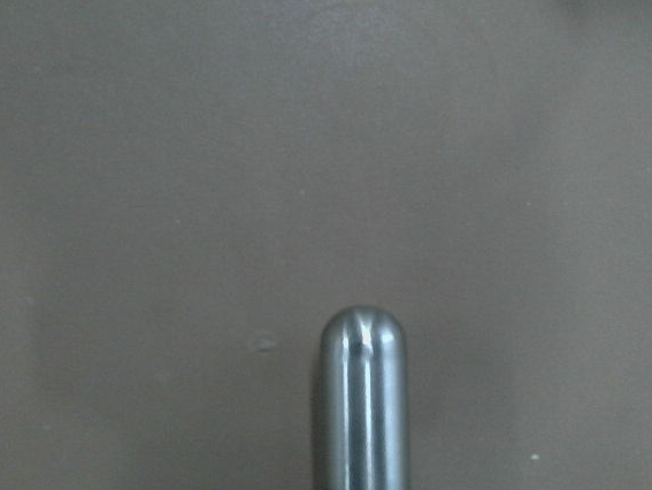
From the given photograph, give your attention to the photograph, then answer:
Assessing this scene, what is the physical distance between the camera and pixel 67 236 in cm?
16.5

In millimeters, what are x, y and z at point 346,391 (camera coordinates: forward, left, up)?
(156, -6, -43)

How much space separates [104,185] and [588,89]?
15.8 centimetres

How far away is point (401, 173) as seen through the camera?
17.0 cm

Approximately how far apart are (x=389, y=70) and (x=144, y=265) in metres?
0.099

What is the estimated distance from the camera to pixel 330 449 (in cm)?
15.5

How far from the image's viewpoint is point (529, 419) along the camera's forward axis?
0.175 meters

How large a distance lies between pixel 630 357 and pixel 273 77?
0.484 feet

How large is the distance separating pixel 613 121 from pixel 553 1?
0.142ft

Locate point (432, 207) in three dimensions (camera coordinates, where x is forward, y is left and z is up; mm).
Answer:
(171, -34, 12)

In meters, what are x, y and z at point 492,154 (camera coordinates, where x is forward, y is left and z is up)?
(0.171, -0.054, 0.029)

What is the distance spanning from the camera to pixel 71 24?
0.533 feet

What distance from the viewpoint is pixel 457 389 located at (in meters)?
0.174

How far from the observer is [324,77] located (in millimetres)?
168

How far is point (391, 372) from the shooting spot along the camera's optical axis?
0.160 meters

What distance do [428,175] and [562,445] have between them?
0.099m

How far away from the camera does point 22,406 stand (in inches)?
6.54
